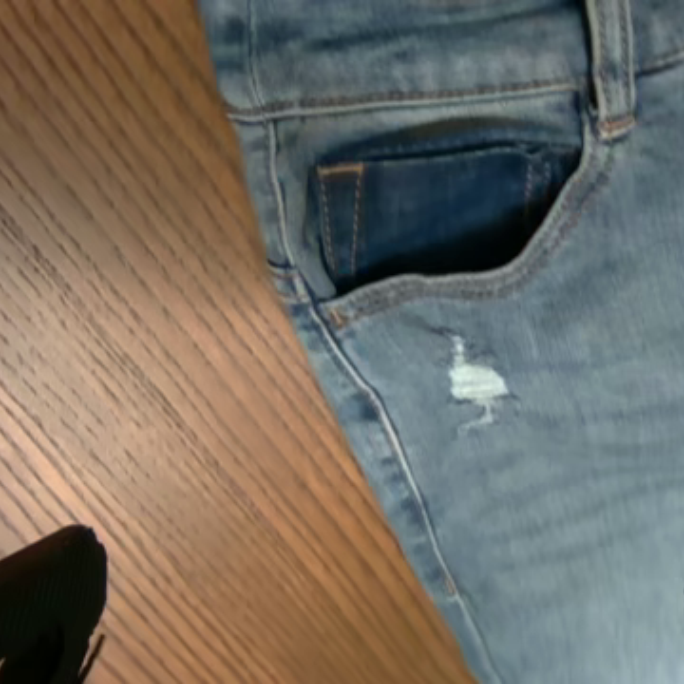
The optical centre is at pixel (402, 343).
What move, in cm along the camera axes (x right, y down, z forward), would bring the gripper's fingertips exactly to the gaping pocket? 1.0, -7.8, 10.6
